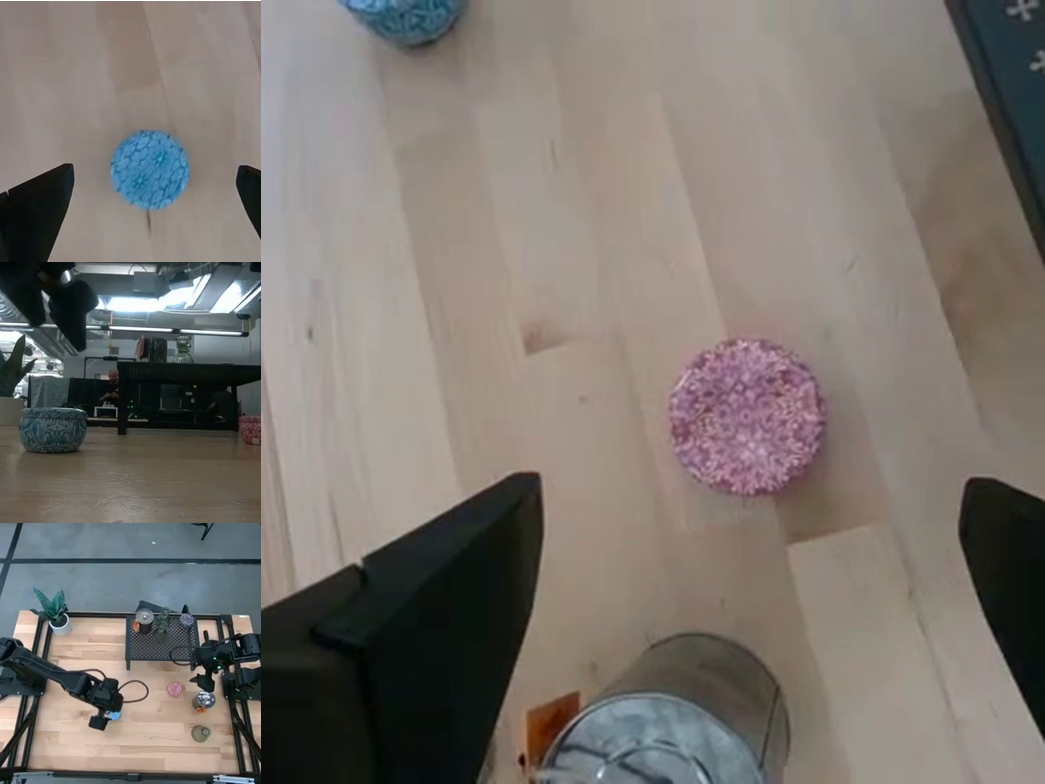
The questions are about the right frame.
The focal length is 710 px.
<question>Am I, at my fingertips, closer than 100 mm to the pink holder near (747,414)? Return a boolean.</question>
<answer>False</answer>
